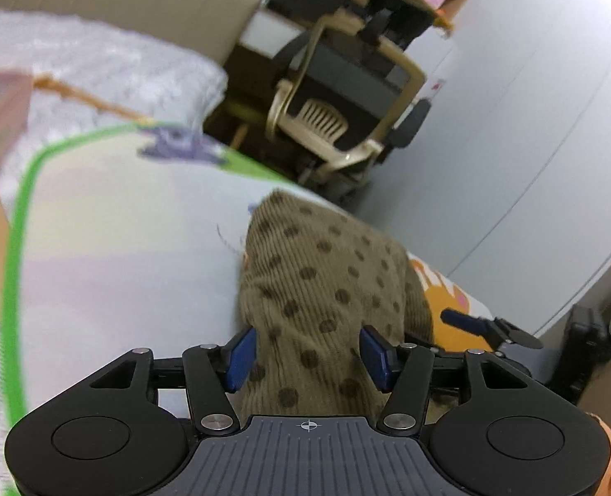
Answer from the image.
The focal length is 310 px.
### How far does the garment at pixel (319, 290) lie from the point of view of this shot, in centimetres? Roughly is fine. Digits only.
18

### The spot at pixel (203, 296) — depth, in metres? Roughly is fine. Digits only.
0.21

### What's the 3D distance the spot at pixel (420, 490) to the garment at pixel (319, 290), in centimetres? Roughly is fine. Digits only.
14

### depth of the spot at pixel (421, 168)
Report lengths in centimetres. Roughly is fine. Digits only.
133

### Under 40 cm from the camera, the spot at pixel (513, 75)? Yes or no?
No.

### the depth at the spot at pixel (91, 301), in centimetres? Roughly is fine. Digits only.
15

